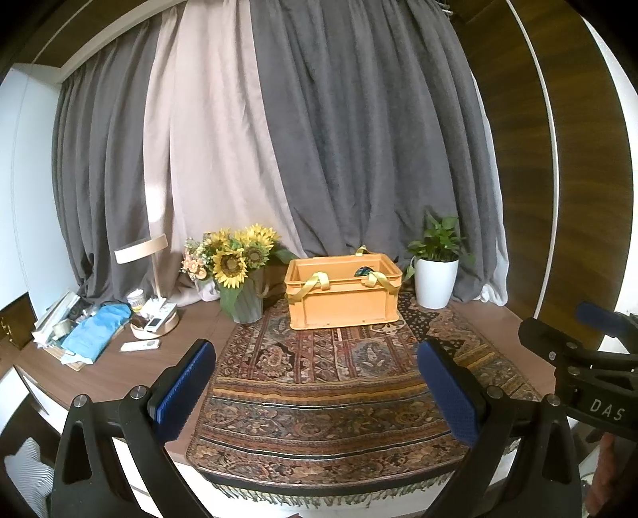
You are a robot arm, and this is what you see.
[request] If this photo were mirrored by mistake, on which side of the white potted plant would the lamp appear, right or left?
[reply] right
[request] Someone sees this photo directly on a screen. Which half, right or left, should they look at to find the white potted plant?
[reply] right
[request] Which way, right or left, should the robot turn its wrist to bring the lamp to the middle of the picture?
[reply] left
